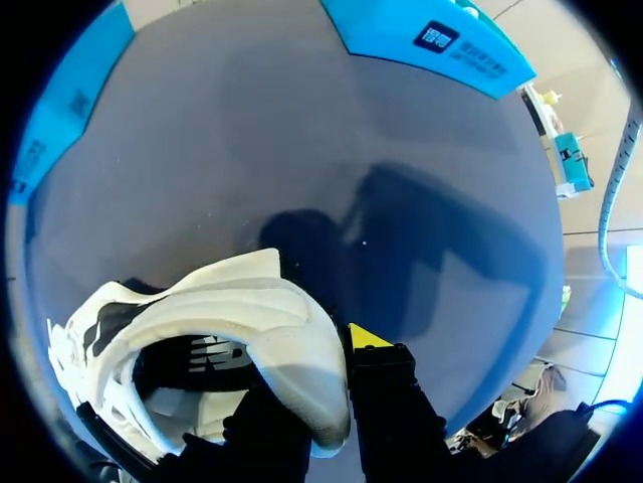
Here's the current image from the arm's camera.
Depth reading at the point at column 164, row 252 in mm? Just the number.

142

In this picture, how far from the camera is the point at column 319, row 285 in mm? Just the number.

178

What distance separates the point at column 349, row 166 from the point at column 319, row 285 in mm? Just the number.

111

